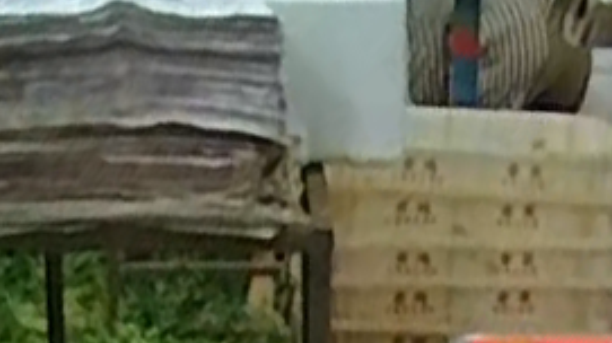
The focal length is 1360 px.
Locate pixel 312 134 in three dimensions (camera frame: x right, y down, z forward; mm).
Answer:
(9, -49, 1816)

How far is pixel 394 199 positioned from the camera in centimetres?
277.5

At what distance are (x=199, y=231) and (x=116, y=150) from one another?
0.478ft

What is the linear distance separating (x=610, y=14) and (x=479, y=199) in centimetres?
128.6

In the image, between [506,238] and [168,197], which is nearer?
[168,197]

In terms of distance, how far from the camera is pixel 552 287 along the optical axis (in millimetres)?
2757

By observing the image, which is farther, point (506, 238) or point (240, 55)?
point (506, 238)

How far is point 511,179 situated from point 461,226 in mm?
141

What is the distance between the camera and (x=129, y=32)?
5.561 ft

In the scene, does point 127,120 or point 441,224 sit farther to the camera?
point 441,224

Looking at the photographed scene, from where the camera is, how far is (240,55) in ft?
5.74

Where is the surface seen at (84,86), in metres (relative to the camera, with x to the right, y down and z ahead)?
(-0.275, -0.105, 1.703)

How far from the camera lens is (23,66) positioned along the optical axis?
170.1cm

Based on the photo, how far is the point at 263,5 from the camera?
1.80 meters

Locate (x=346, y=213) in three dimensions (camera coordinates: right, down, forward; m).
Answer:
(0.083, 0.085, 2.773)

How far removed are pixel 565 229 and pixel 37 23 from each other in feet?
4.55

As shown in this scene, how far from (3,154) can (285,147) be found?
1.180ft

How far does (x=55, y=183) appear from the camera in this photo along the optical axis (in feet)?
5.52

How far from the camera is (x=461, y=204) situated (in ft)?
8.91

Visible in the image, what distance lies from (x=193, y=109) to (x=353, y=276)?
1130mm

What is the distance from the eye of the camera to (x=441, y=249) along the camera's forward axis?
2718 mm
